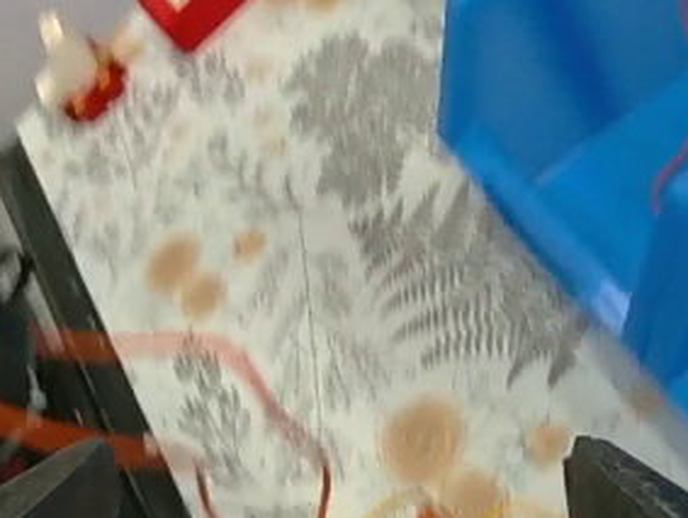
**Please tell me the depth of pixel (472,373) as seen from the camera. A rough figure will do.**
about 17 inches

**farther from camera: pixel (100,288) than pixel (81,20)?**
no

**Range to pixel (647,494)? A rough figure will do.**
about 4 inches

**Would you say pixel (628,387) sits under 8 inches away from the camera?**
no

